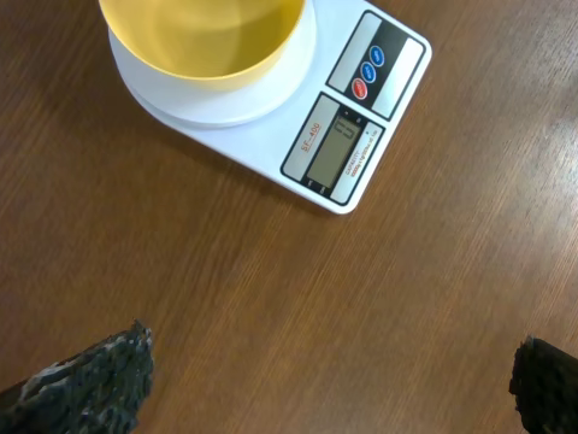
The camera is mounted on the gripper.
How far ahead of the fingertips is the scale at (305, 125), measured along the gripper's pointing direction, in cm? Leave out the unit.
21.5
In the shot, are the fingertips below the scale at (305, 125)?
yes
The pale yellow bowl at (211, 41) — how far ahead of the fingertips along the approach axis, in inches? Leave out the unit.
8.6
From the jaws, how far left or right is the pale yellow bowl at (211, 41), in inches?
left 3.4
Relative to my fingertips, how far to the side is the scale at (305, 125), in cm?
left 2.5
